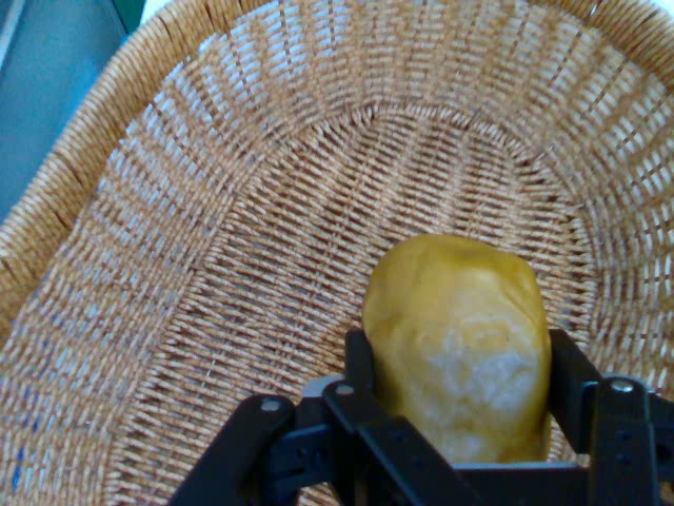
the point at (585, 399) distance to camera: 14.9 cm
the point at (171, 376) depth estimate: 27.4 cm
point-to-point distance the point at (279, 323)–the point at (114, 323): 7.0 cm
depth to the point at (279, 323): 28.1 cm
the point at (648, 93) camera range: 27.1 cm
